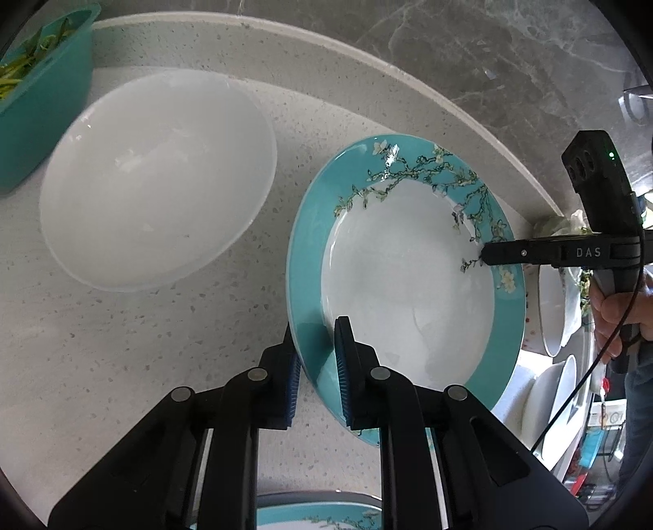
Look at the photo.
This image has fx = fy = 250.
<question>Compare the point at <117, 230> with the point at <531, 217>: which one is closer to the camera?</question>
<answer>That's the point at <117, 230>.</answer>
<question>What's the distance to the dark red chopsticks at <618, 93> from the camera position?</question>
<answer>This photo doesn't show any dark red chopsticks.</answer>
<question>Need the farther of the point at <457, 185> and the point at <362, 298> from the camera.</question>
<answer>That would be the point at <457, 185>.</answer>
